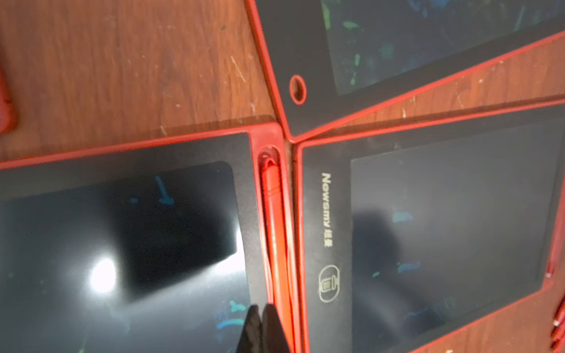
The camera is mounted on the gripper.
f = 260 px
The z-distance from the camera to the stylus at (x=273, y=230) is 12.0cm.
Between the spot at (x=61, y=318) and the spot at (x=351, y=287), the object deeper in the scene is the spot at (x=351, y=287).
Between the spot at (x=129, y=349) and the writing tablet at (x=16, y=286), the one more in the foreground is the writing tablet at (x=16, y=286).
Looking through the camera, the spot at (x=339, y=110) is about 11.9cm away.
Seen from the camera, the spot at (x=330, y=172) lies at a depth of 12.5cm.
Seen from the camera, the spot at (x=198, y=213) lies at a depth of 10.6cm.
